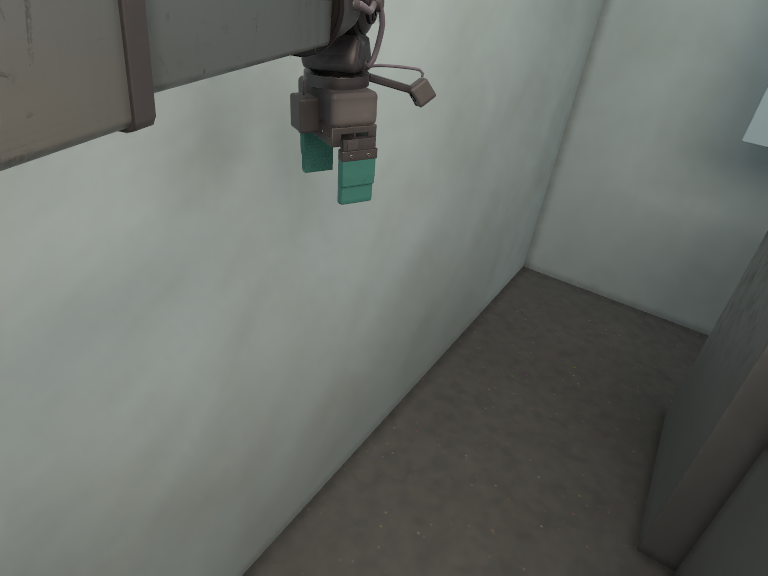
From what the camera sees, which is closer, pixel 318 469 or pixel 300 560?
pixel 300 560

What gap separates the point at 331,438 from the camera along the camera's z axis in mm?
1421

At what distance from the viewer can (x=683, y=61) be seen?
82.92 inches

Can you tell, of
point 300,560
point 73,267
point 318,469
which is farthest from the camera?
point 318,469

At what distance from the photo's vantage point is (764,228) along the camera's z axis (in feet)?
7.159

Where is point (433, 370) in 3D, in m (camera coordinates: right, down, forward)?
(0.185, 0.308, 1.994)

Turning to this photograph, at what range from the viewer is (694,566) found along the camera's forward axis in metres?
1.280

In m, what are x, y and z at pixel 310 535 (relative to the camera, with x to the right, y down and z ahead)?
(-0.189, 0.636, 1.370)

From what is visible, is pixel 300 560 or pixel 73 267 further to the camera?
pixel 300 560

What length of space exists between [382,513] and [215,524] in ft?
1.737

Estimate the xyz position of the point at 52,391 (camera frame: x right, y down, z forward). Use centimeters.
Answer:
(-38.8, 12.1, 62.4)

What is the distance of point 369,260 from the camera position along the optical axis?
1214 mm

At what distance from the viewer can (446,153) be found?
4.476 ft

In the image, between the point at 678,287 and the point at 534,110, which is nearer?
the point at 534,110

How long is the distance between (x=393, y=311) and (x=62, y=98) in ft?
4.209

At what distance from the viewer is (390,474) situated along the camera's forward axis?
1.565 meters

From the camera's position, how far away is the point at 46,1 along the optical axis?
0.177m

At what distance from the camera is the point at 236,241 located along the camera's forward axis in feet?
2.629

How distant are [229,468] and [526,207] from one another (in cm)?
177.9

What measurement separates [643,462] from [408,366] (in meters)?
0.823

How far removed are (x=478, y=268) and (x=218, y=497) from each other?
1.323 meters

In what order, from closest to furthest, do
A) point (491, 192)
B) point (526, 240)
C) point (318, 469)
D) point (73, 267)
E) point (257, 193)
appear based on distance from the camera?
point (73, 267)
point (257, 193)
point (318, 469)
point (491, 192)
point (526, 240)

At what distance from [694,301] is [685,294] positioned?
0.049 m
